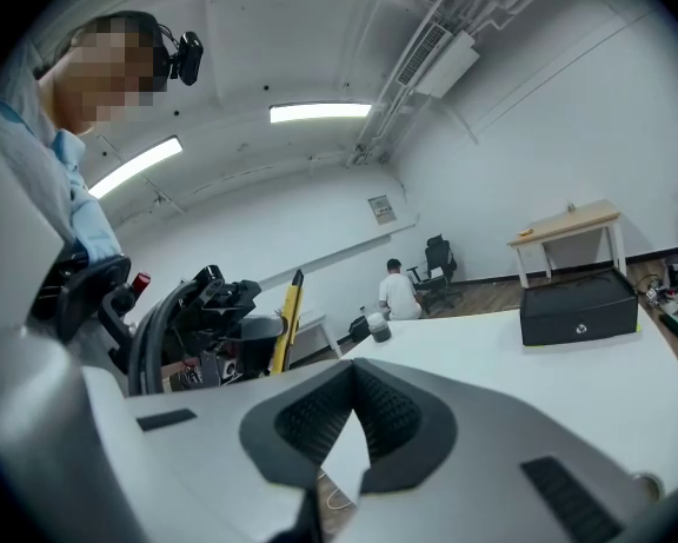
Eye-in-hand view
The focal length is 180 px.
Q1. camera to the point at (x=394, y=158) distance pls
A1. 3.14 m or so.

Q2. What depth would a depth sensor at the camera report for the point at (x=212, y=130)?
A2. 1.59 m, roughly.

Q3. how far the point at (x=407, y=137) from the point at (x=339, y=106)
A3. About 1.77 m apart.

